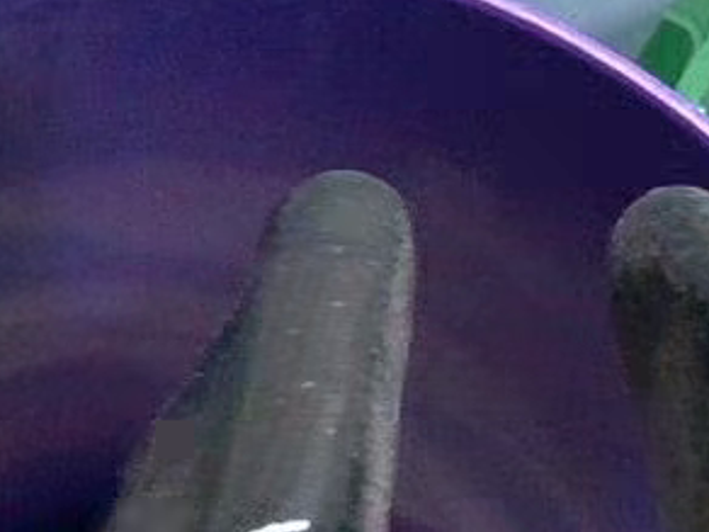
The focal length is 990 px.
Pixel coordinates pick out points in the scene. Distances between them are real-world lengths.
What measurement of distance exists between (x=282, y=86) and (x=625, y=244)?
17.8 centimetres

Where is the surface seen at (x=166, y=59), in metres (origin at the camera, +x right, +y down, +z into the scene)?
(-0.047, -0.052, 0.246)

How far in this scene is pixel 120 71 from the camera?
243 mm

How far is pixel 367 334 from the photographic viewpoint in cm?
7.2

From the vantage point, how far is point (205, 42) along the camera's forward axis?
246 mm

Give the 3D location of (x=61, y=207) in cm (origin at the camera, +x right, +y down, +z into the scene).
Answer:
(-7.6, -1.6, 26.4)

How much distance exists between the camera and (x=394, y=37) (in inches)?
9.80

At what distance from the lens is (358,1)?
0.243 metres

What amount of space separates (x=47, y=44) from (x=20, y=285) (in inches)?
2.91

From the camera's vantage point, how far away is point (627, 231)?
0.302 ft

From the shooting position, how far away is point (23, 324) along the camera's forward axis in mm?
284

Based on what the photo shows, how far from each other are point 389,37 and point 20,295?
123 millimetres

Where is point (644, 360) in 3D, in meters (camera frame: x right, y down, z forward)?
(0.025, 0.008, 0.084)

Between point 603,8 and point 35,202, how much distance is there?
0.690 ft

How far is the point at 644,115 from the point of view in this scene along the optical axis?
0.787 ft

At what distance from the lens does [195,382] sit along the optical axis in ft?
0.230
